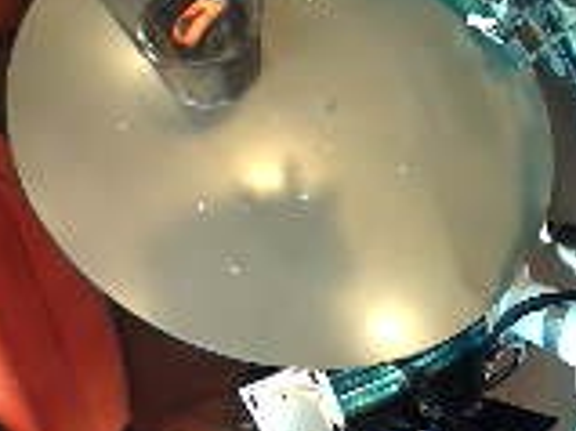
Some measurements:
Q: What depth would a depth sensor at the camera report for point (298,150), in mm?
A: Around 323 mm.
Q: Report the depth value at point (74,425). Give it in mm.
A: Around 465 mm.
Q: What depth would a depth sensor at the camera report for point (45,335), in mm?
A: Around 504 mm.
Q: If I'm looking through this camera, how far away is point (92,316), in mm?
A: Around 760 mm.
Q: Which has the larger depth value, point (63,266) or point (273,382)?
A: Point (63,266).
